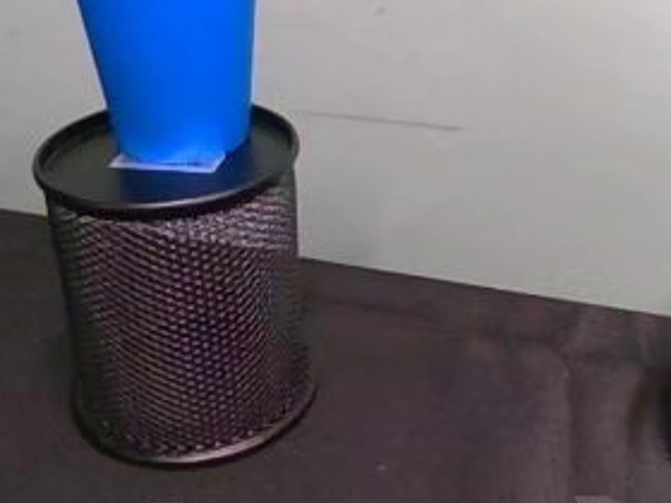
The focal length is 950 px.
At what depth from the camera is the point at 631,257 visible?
26.23 inches

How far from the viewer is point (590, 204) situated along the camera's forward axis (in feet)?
2.151

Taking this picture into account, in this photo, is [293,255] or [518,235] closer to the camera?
[293,255]

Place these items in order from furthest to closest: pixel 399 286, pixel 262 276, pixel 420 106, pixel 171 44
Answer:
pixel 420 106 → pixel 399 286 → pixel 262 276 → pixel 171 44

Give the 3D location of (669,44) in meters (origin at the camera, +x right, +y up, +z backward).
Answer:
(0.205, 0.127, -0.580)

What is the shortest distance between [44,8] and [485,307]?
1.651ft

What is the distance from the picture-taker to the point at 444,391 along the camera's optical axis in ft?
1.125

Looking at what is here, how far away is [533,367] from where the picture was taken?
35.3 cm

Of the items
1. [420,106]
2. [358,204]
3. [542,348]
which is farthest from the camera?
[358,204]

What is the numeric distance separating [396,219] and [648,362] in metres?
0.378

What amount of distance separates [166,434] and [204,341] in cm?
3.9

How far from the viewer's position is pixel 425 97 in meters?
0.657

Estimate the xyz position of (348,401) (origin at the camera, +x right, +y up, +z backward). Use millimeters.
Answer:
(5, -54, -341)

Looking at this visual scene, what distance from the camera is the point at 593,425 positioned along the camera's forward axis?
0.326 m

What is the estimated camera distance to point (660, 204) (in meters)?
0.637

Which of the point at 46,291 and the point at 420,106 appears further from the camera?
the point at 420,106

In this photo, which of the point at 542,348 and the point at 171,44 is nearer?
the point at 171,44

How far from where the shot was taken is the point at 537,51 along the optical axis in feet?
2.004

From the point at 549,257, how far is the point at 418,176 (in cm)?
11.2

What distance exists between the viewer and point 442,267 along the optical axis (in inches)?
28.62

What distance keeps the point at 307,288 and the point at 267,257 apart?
113 mm

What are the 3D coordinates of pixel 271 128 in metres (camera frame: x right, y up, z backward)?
(-0.021, 0.041, -0.313)

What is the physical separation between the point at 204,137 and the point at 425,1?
1.199 ft
